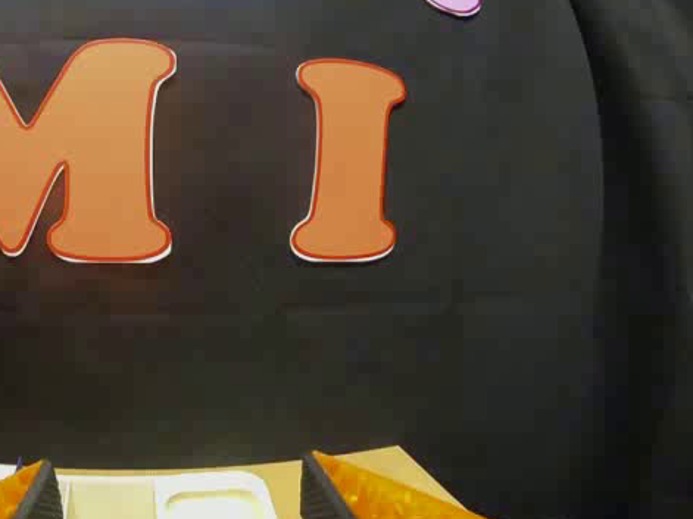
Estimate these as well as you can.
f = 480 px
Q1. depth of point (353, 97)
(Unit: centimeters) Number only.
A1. 56.3

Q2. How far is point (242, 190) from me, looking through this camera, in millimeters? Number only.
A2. 538

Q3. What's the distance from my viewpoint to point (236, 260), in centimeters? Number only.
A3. 56.1

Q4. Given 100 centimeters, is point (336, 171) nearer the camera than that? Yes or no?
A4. Yes.

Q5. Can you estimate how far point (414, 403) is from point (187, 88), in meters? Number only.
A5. 0.633

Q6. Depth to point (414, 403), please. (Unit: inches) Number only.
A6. 29.9

